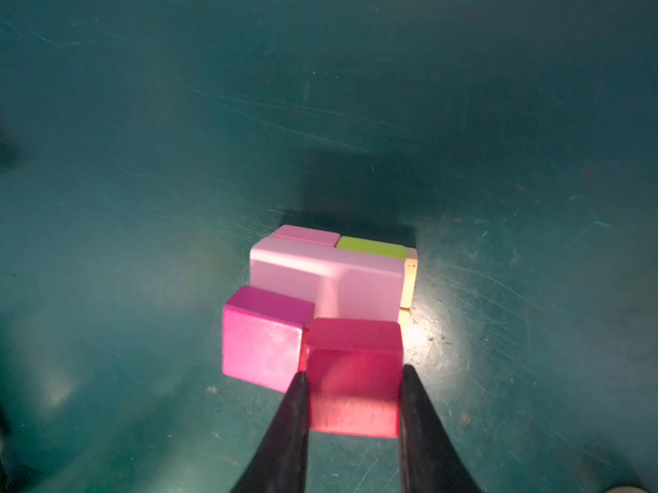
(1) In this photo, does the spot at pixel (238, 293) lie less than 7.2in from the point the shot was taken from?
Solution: Yes.
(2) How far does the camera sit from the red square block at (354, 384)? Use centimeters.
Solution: Its depth is about 8.7cm.
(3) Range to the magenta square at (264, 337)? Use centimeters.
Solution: Approximately 10.3cm.
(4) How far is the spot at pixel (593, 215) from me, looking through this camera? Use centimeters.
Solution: The depth is 11.6cm.
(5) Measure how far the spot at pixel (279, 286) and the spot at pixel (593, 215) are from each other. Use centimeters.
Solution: 13.8cm
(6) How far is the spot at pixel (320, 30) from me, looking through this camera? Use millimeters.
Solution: Roughly 118mm.
